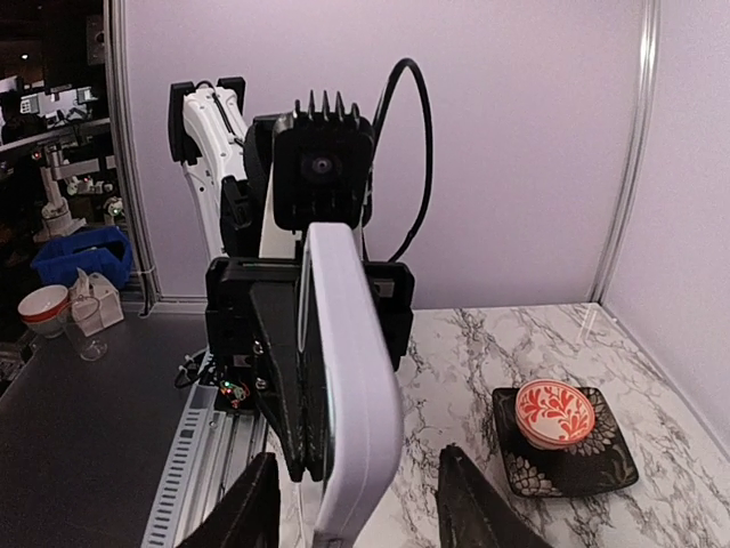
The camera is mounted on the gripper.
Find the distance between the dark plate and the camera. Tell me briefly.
I'd estimate 0.414m.

